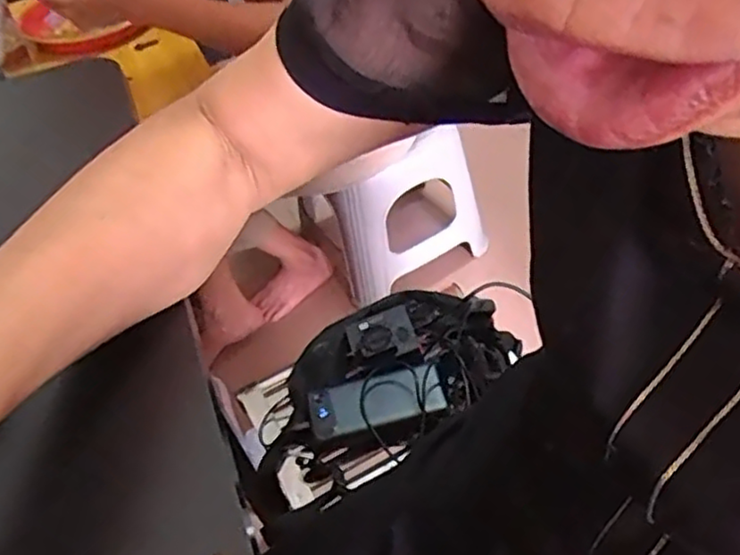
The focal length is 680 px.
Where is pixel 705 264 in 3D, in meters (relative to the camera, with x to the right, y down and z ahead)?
(0.112, -0.004, 0.217)

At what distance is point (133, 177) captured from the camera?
321 millimetres

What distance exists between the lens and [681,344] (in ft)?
0.744

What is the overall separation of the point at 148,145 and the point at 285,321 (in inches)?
37.24

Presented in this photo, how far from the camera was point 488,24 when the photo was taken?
0.920 ft

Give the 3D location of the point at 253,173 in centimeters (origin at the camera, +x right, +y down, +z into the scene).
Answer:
(-6.0, -5.4, 36.4)

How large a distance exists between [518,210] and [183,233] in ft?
3.551

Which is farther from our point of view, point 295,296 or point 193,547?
point 295,296

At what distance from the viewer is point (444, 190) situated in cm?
120.6

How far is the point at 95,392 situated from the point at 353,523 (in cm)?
23.2

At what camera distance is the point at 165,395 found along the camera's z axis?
35.5cm

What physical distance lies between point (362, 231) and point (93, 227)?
887 mm

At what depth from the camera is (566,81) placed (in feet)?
0.329

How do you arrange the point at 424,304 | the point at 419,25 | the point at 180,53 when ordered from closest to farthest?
the point at 419,25 → the point at 424,304 → the point at 180,53

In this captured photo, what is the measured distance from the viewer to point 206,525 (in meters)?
0.380

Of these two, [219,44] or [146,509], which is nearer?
[146,509]

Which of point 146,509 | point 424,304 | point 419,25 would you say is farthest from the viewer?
point 424,304

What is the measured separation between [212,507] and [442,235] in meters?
0.916

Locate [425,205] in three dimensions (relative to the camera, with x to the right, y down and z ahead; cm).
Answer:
(10.1, -12.8, 121.0)

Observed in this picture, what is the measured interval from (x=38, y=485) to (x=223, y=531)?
0.104 metres

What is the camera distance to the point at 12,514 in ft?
1.027

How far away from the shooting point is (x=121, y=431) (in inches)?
13.49

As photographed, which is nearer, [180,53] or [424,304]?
[424,304]
